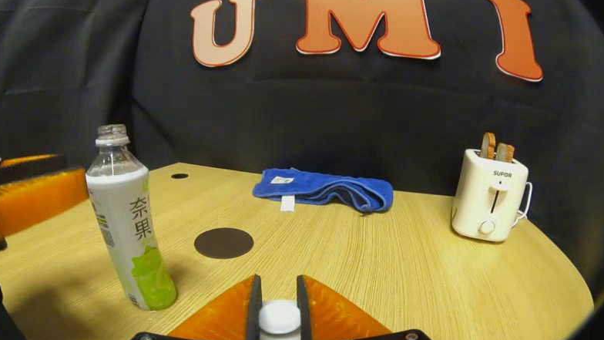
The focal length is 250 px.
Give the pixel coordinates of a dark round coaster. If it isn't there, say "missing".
(223, 242)
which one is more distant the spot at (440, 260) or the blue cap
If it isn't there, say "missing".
missing
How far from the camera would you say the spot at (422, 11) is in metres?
0.373
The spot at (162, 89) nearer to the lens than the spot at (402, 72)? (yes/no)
no
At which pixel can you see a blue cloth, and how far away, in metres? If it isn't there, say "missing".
(323, 187), 0.508 m
